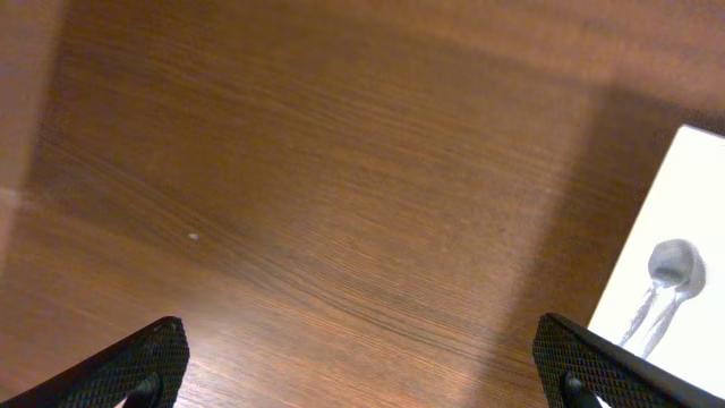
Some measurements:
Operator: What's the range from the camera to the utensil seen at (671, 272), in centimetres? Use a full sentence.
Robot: Looking through the camera, the utensil seen at (671, 272) is about 29 centimetres away.
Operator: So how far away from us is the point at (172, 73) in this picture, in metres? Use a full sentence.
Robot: The camera is separated from the point at (172, 73) by 0.36 metres.
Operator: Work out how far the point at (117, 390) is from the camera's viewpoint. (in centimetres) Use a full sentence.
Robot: Looking through the camera, the point at (117, 390) is about 7 centimetres away.
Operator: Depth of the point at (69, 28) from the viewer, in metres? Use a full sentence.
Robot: From where the picture was taken, the point at (69, 28) is about 0.38 metres away.
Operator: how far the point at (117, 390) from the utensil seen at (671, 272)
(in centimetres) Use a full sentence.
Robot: The utensil seen at (671, 272) lies at a distance from the point at (117, 390) of about 37 centimetres.
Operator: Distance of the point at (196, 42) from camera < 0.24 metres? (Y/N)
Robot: N
